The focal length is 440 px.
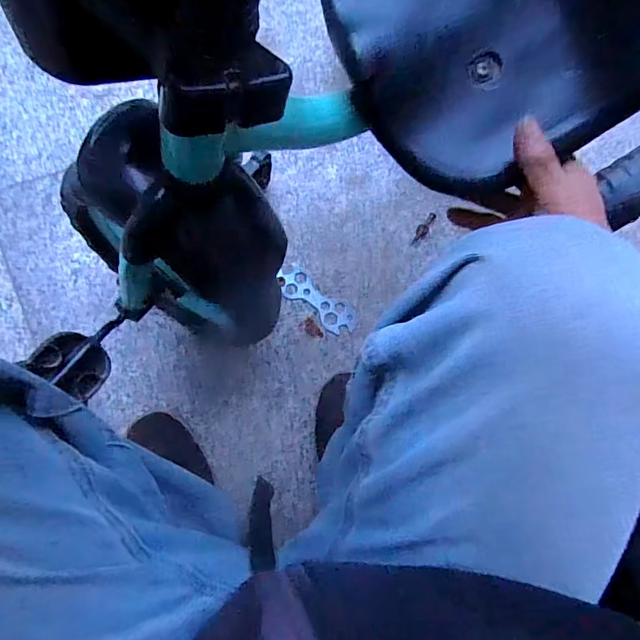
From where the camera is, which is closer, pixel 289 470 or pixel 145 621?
pixel 145 621

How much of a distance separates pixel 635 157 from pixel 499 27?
0.24 m

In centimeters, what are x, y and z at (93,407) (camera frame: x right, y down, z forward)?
(-27.0, 10.5, 51.9)

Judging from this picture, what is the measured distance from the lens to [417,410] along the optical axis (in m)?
0.21

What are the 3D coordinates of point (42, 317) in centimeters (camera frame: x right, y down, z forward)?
(-33.5, -0.3, 52.8)

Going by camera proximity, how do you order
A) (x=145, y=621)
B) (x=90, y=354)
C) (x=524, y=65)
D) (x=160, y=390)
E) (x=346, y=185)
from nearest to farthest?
(x=145, y=621) → (x=524, y=65) → (x=90, y=354) → (x=160, y=390) → (x=346, y=185)

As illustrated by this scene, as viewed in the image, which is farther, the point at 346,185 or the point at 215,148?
the point at 346,185

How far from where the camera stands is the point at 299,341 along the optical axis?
0.57m

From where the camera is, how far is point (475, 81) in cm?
32.5

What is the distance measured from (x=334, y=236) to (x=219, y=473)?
33.9cm

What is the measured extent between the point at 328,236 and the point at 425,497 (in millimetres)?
427

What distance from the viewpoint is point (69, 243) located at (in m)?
0.55

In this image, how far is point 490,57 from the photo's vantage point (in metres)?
0.32

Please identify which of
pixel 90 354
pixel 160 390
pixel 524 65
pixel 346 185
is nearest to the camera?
pixel 524 65

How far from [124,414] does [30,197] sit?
0.953ft

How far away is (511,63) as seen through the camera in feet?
1.04

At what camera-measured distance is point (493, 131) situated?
1.086ft

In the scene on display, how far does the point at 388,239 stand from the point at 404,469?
0.43 metres

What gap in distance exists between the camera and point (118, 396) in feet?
1.74

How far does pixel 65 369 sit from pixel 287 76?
0.898 ft

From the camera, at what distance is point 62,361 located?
33.9 centimetres

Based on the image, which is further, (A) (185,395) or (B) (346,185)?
(B) (346,185)

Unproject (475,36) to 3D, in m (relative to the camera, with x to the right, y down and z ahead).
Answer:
(0.113, -0.207, 0.319)
